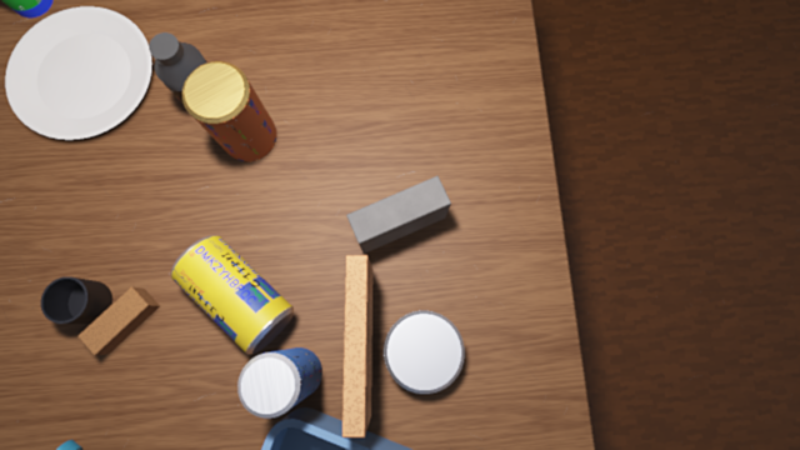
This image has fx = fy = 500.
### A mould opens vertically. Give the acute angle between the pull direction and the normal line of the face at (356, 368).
0 degrees

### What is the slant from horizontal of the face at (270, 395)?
0 degrees

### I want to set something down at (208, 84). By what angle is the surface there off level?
0 degrees

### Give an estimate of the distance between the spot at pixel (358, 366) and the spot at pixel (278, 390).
72 millimeters

